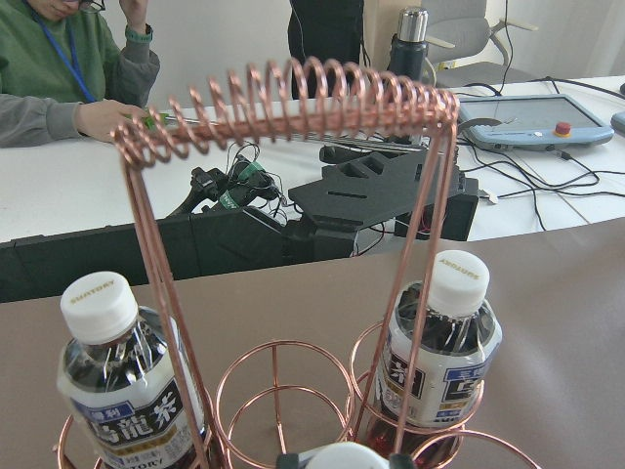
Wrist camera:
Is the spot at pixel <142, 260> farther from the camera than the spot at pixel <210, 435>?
yes
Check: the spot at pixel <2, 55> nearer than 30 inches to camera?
no
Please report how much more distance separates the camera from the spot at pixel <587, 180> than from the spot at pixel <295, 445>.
The front-to-back separation from the spot at pixel <295, 445> back to the spot at pixel <587, 180> is 19.6 inches.
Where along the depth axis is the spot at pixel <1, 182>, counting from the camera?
The spot at pixel <1, 182> sits 33.0 inches from the camera.
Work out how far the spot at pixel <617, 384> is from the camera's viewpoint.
The picture puts the spot at pixel <617, 384> at a depth of 16.4 inches.
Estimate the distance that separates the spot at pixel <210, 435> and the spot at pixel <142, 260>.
The direct distance between the spot at pixel <210, 435> and the spot at pixel <142, 260> works out to 12.4 inches.
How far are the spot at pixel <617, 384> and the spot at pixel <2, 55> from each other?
The vector from the spot at pixel <617, 384> to the spot at pixel <2, 55> has a length of 50.0 inches.
